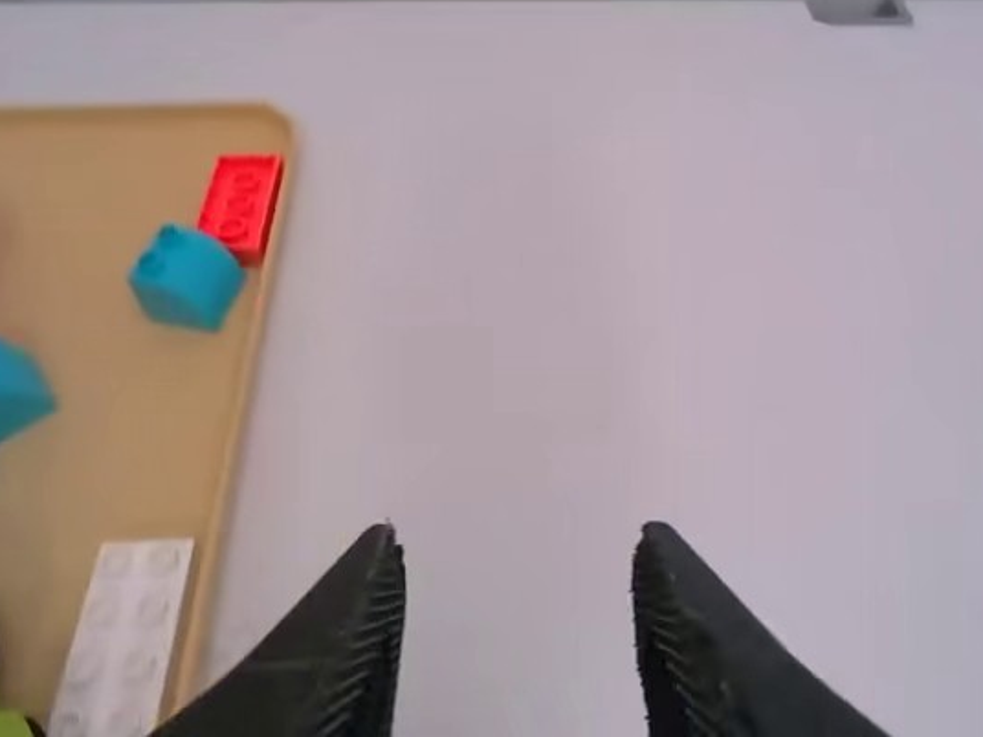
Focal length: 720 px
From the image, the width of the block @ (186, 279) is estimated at 1.5 inches.
